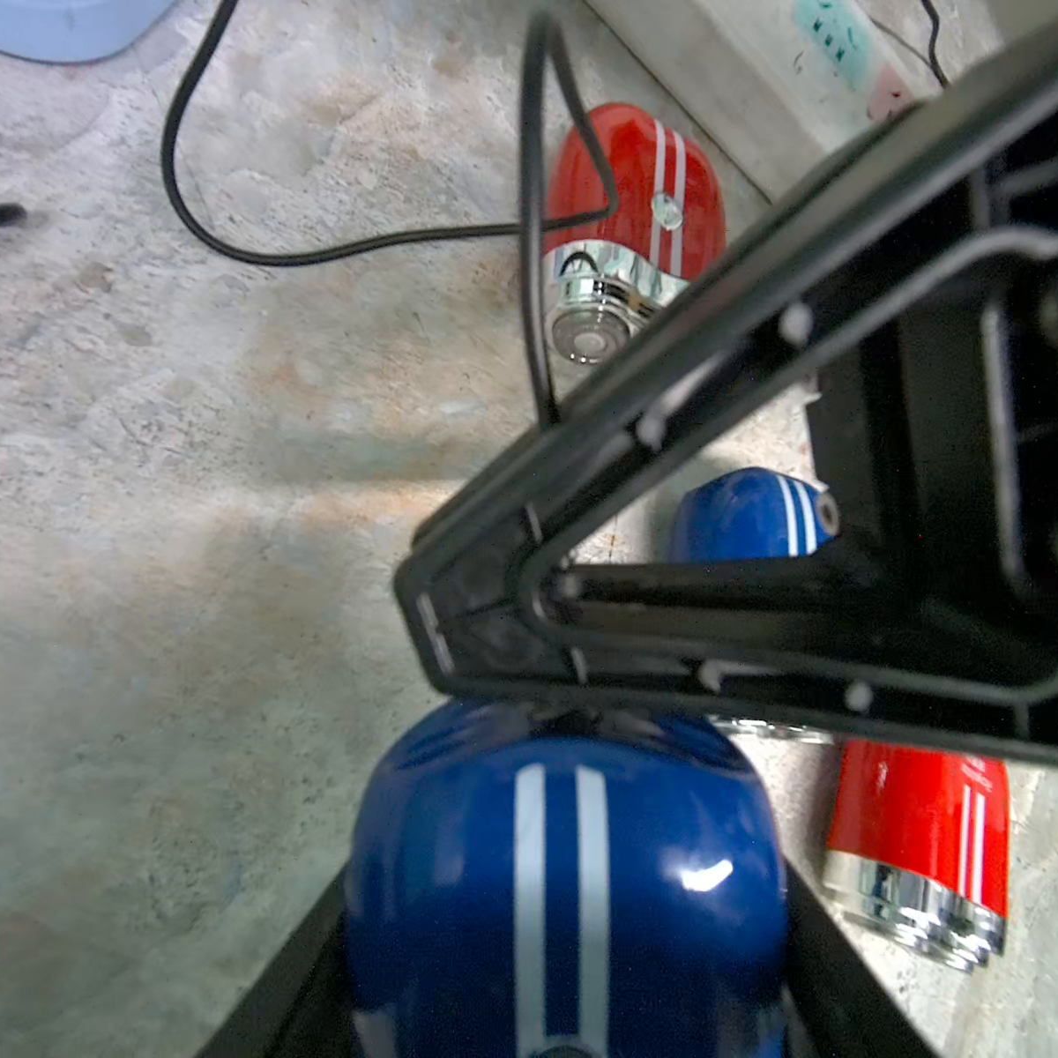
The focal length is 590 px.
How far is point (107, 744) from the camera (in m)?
0.112
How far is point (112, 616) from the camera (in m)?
0.116
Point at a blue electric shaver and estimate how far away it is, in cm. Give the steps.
Pixel: (563, 880)
Endpoints: (344, 879), (786, 879)
Apparent span = 786 - 344 = 442 px
Real span ≈ 5.0 cm
Distance = focal length * real span / apparent span = 590 * 5.0 / 442 = 6.7 cm
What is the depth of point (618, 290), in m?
0.147
